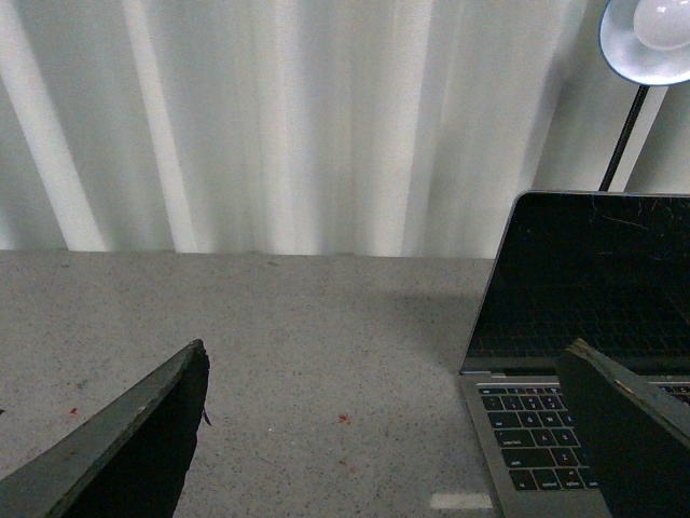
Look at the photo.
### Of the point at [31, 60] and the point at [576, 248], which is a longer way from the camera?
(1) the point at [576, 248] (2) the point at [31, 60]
(2)

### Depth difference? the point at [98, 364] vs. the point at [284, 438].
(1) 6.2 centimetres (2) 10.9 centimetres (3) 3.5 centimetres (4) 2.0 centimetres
(1)

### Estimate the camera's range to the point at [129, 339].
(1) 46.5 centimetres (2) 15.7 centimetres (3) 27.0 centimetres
(1)

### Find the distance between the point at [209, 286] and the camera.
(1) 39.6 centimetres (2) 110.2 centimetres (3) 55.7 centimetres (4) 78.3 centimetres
(3)

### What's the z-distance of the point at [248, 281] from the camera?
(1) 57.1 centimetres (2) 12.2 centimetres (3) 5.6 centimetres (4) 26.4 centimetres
(1)

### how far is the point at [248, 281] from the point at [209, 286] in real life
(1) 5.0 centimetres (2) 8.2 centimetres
(1)

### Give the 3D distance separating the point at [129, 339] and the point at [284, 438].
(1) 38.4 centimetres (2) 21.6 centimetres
(2)

